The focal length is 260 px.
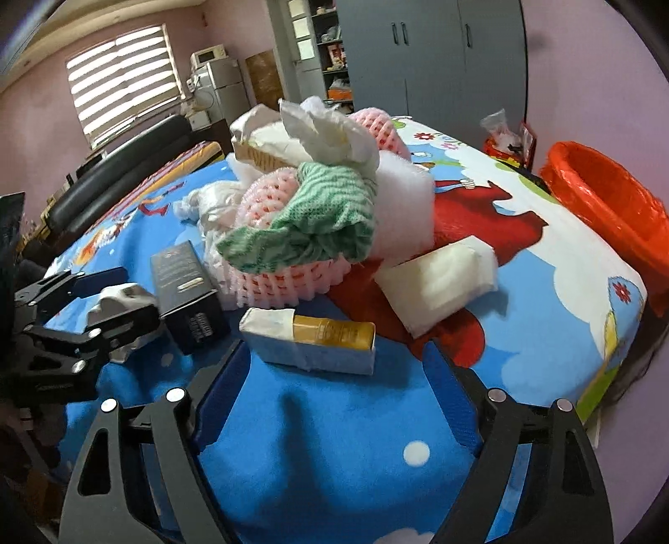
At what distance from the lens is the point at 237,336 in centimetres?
15.9

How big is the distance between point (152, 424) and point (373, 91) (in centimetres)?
194.0

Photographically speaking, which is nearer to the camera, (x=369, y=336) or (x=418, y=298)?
(x=369, y=336)

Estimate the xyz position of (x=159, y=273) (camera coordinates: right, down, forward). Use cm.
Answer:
(-12.6, -0.2, 15.2)

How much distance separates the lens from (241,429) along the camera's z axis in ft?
0.376

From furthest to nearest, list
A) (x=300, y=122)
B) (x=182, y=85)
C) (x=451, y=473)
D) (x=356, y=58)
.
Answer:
(x=182, y=85) > (x=356, y=58) > (x=300, y=122) > (x=451, y=473)

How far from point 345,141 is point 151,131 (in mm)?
2836

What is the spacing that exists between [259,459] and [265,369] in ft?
0.176

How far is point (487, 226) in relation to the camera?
7.58 inches

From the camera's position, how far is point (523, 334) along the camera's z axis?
12.2 cm

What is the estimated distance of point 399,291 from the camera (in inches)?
5.59

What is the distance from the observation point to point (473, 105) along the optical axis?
120.5cm

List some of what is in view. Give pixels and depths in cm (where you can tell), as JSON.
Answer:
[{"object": "white foam block", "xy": [435, 280], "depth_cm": 13.2}, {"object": "orange bin", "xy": [611, 205]}, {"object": "blinded window", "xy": [121, 71]}, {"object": "black sofa", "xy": [113, 188]}, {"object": "small white-and-yellow carton", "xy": [312, 337], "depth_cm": 11.5}, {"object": "fridge", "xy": [218, 92], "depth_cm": 233.5}]

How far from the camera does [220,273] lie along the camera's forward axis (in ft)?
0.510

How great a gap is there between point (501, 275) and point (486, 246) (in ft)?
0.134

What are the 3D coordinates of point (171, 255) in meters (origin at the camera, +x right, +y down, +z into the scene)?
(-0.126, -0.016, 0.167)

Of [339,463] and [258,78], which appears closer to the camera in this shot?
[339,463]

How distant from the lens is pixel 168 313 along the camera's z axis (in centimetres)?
12.4
